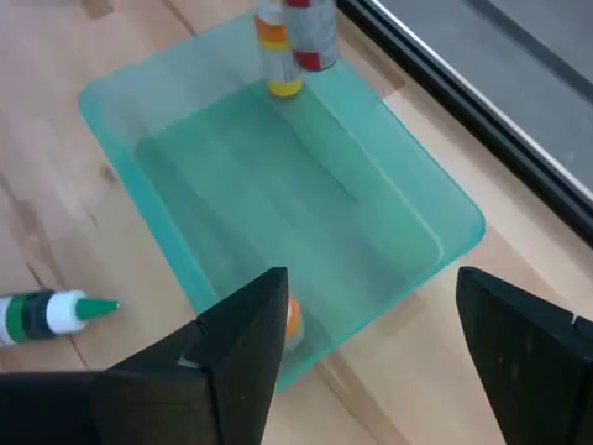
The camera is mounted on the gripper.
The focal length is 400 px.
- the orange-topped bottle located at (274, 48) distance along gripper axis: 24.0 centimetres.
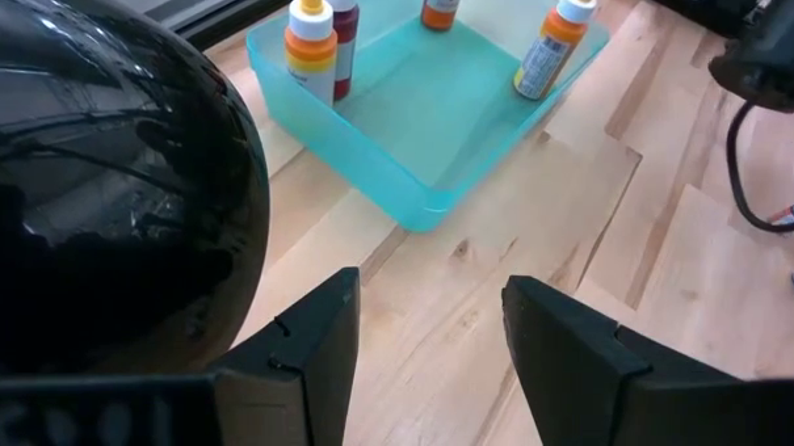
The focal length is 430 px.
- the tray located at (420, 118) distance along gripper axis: 27.5 centimetres.
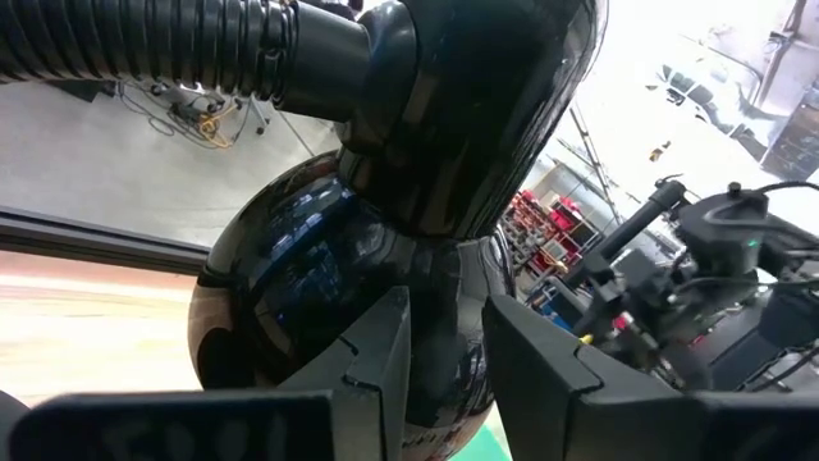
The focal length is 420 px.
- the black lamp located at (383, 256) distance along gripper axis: 0.7 centimetres.
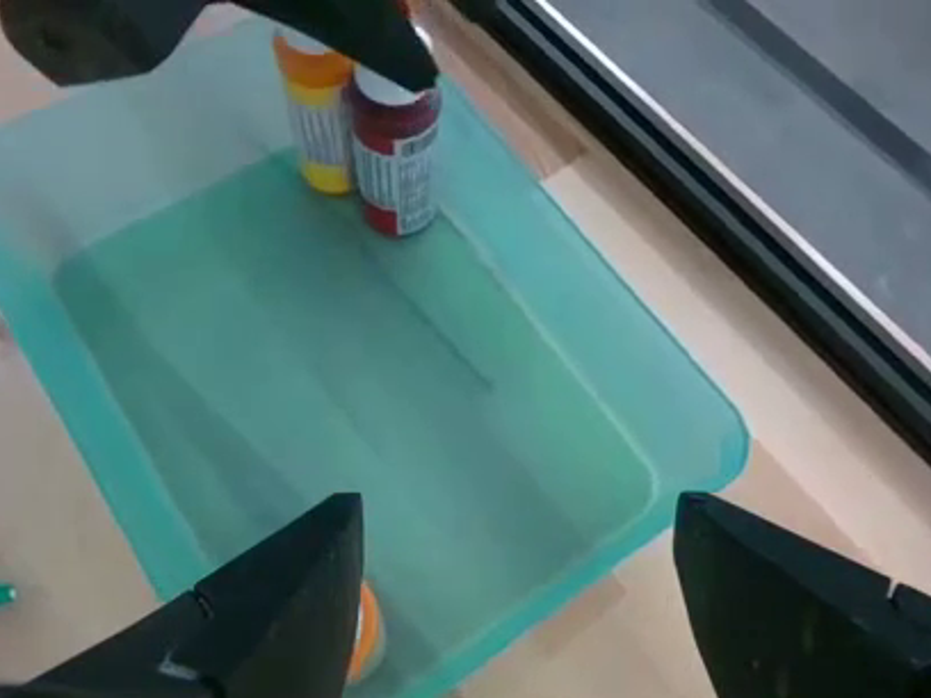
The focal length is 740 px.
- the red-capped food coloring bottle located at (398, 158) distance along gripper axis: 20.5 centimetres.
